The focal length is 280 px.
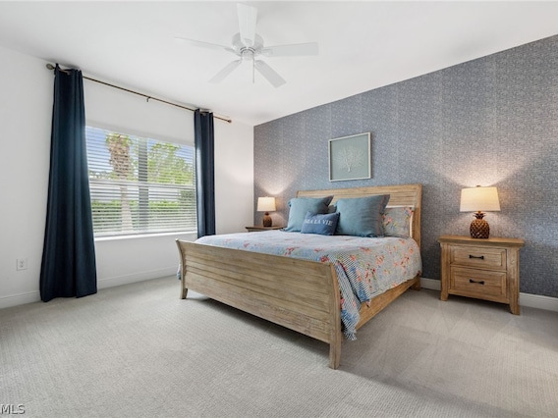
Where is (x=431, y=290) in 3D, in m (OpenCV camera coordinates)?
(1.79, 0.97, 3.32)

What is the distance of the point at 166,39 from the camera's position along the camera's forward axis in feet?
8.52

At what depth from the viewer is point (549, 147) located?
108 inches

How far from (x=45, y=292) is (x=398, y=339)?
3.49 meters

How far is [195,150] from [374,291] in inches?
137

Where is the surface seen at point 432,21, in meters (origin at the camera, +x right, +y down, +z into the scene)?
(1.32, -1.62, 2.43)

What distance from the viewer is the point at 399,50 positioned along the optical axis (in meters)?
2.86

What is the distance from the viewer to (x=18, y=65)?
279 cm

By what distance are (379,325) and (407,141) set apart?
7.62ft

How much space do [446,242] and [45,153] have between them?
4.43 metres

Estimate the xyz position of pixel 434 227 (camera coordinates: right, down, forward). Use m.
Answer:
(1.85, 0.22, 3.36)

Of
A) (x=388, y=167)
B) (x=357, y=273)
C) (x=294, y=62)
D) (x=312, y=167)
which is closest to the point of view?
(x=357, y=273)

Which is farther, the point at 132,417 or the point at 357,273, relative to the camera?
the point at 357,273

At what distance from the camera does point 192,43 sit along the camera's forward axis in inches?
88.3

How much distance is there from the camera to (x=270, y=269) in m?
2.14

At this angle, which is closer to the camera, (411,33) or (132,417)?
(132,417)

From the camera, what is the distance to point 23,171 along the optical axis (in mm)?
2835

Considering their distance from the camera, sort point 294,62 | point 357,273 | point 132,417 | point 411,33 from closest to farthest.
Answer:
point 132,417, point 357,273, point 411,33, point 294,62

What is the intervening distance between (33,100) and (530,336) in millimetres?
5108

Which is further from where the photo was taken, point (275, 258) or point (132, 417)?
point (275, 258)

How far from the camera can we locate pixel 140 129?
377 cm

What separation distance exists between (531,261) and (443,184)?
1.10 m

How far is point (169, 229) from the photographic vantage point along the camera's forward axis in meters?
4.19
